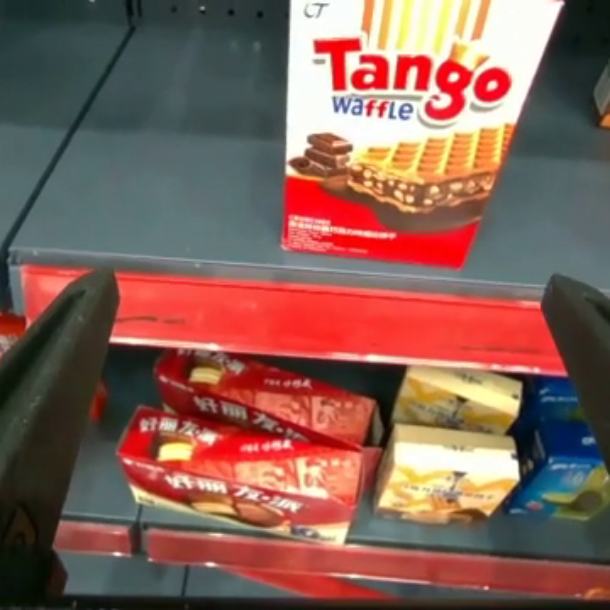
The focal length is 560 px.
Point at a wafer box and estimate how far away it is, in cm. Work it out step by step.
Pixel: (409, 126)
Endpoints: (286, 125), (511, 134)
Size in the image = sqrt((511 - 286)**2 + (134 - 125)**2) = 225 px
Physical size ~ 9.9 cm
Distance = focal length * physical size / size in the image = 560 * 9.9 / 225 = 24.6 cm
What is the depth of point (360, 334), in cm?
30.7
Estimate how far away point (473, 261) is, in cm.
31.1
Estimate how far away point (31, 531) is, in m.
0.080
